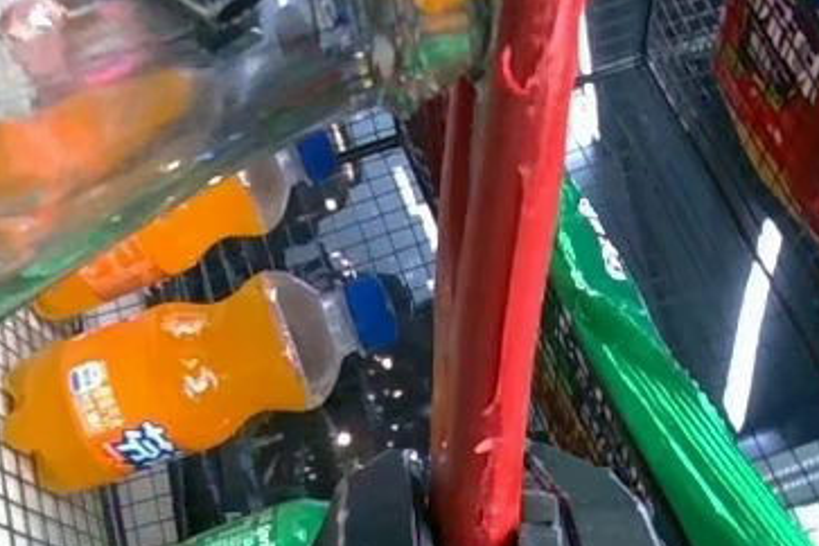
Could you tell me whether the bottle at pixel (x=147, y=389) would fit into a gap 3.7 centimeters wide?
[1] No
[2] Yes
1
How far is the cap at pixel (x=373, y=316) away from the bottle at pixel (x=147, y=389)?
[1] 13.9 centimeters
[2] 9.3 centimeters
2
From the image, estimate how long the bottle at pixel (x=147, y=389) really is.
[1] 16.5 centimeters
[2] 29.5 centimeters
1
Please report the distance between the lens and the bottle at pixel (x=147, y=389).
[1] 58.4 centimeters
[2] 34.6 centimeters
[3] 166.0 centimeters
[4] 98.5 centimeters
2
